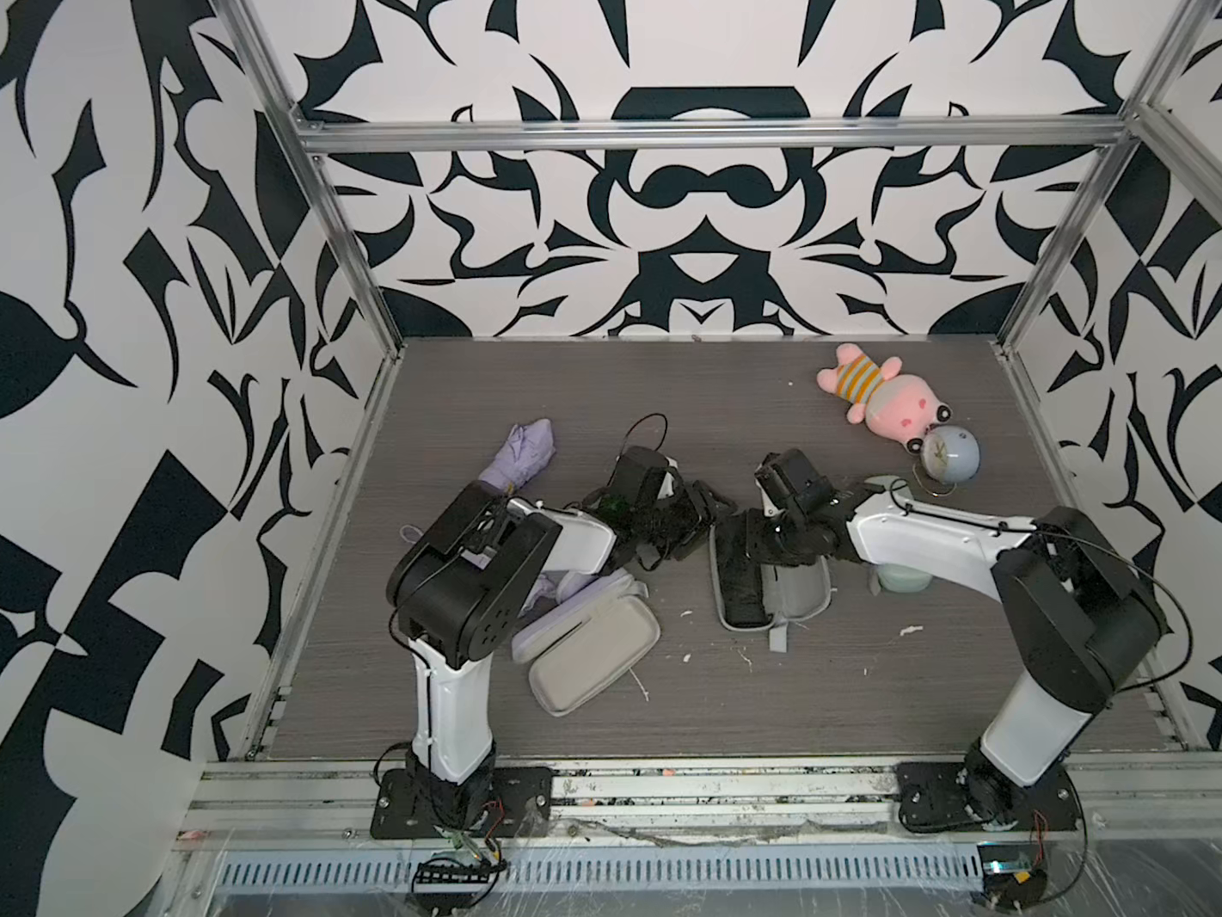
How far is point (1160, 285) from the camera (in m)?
0.900
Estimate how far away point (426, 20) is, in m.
0.844
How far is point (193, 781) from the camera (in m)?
0.764
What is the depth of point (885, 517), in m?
0.631
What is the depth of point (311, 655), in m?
0.874
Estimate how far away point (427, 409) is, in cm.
115.1
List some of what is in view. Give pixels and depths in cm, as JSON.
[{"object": "lavender open umbrella case", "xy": [609, 643], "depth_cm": 85.8}, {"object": "aluminium cage frame", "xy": [242, 799], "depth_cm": 77.3}, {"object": "pink plush pig toy", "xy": [903, 409], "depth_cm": 104.8}, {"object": "white perforated cable tray", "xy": [747, 868], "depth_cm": 71.4}, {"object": "blue round alarm clock", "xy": [949, 455], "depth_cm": 97.4}]
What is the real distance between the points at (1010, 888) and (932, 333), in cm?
87.4
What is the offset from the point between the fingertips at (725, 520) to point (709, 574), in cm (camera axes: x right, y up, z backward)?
-2.6, -7.0, 3.7
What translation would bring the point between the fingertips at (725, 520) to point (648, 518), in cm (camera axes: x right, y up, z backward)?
-10.7, 2.3, 12.1
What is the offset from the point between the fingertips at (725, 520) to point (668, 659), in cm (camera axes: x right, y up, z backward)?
-8.2, -16.7, 9.5
